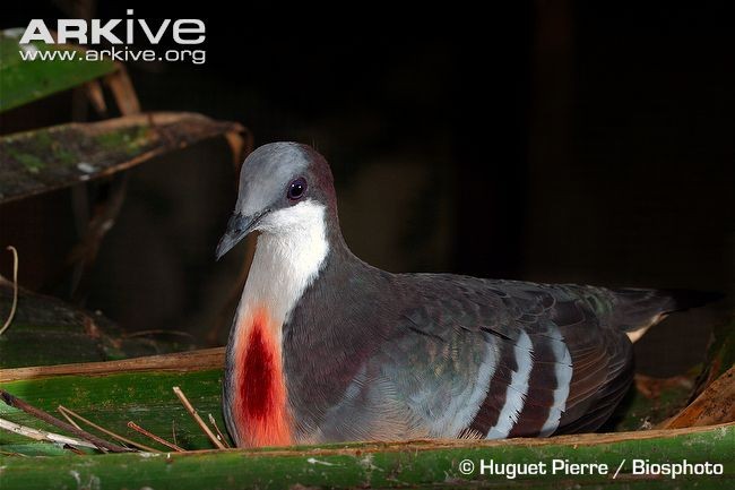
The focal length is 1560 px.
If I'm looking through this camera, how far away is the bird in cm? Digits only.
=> 78
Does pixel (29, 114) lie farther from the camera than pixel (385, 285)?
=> Yes.
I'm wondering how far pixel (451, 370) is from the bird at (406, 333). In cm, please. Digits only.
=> 3
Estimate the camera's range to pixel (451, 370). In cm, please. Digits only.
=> 77
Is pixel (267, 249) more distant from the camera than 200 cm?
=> No.
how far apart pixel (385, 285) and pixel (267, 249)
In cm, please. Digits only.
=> 7
